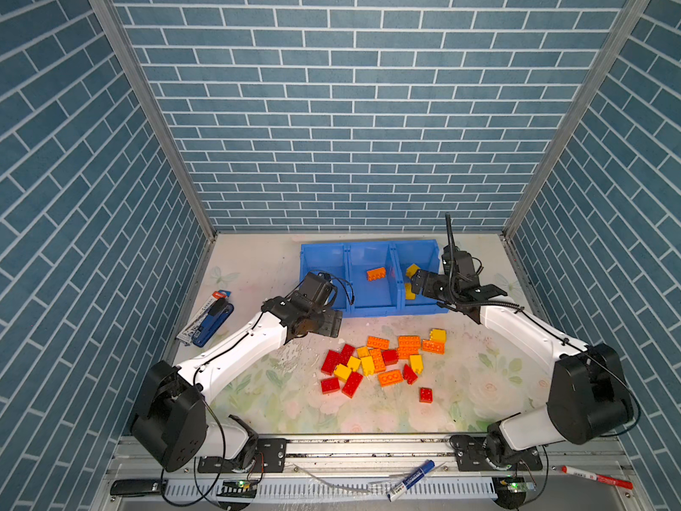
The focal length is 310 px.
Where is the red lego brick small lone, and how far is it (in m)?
(425, 395), 0.836 m
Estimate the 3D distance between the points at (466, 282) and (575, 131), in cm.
63.9
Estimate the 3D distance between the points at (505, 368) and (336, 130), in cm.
86.3
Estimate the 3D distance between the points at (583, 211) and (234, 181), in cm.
109.7
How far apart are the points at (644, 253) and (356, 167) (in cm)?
78.5
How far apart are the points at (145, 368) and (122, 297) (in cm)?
23.6
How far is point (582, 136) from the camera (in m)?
0.891
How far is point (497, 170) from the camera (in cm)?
107.1
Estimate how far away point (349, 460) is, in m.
0.755
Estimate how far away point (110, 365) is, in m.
0.745
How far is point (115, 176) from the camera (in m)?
0.766
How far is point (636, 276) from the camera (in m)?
0.724
